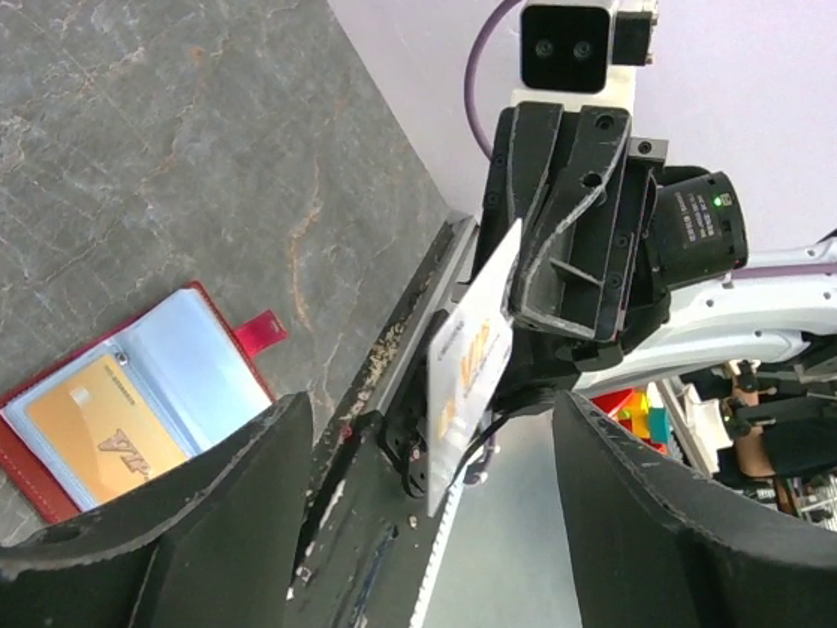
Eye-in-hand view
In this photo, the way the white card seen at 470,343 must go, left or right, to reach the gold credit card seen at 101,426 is left.
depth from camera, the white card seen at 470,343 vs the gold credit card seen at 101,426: closer
